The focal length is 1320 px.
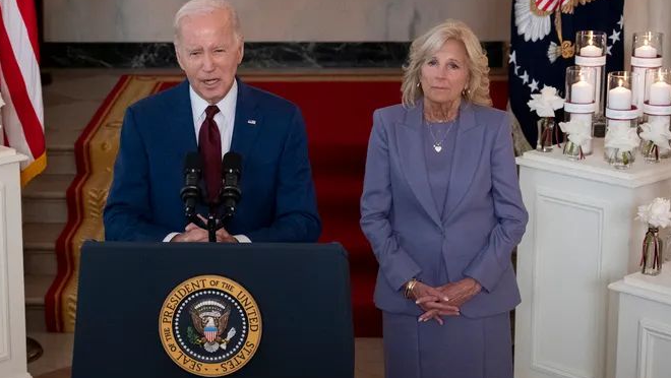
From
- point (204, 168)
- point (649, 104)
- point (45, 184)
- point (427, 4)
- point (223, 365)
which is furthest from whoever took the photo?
point (427, 4)

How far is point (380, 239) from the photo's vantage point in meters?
4.36

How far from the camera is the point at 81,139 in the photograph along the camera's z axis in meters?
7.83

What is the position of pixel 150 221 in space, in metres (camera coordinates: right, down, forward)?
(-0.54, 0.09, 3.86)

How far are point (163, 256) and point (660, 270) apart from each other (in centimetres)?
213

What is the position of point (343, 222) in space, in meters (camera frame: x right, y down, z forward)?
(0.04, 0.19, 7.42)

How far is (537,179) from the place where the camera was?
535 centimetres

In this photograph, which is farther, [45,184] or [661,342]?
[45,184]

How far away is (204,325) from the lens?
9.71 feet

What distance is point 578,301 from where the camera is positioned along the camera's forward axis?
5280 mm

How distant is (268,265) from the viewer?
9.89 feet

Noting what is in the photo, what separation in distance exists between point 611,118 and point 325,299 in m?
2.46

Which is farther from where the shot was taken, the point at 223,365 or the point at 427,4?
the point at 427,4

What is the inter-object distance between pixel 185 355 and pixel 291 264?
0.32 m

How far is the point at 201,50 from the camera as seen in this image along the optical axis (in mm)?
3606

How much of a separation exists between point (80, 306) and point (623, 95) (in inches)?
110

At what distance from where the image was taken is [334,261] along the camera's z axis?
121 inches

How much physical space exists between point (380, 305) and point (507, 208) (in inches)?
20.6

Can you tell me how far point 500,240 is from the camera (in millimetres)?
4345

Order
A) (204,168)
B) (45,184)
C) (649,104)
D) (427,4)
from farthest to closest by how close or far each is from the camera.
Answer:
(427,4)
(45,184)
(649,104)
(204,168)

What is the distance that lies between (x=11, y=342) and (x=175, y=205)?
6.63 ft

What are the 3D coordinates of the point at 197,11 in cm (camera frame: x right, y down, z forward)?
(-38, -48, 357)

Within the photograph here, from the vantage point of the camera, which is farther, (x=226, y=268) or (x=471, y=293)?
(x=471, y=293)
